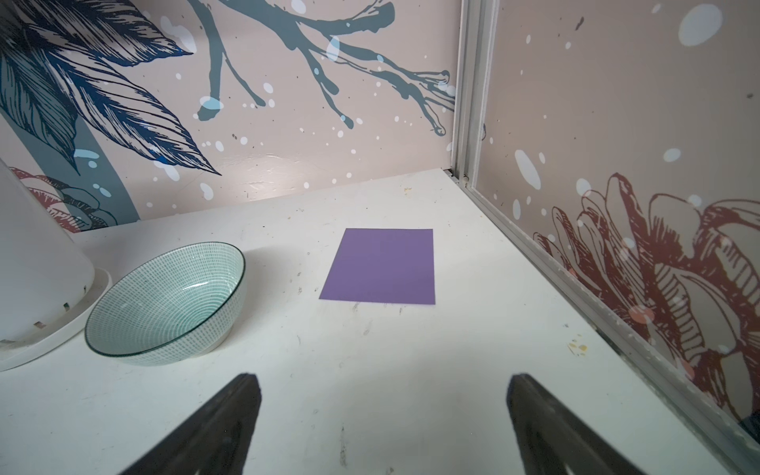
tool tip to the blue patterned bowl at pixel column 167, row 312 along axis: 12.6 cm
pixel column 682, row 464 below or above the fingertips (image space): below
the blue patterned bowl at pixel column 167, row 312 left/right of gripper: left
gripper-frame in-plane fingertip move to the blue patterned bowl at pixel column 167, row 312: 19.9 cm to the left, then 8.1 cm down
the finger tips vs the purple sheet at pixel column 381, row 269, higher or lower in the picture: lower
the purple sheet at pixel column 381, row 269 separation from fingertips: 20.9 cm
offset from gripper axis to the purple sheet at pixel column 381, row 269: 0.2 cm to the left, then 8.1 cm down
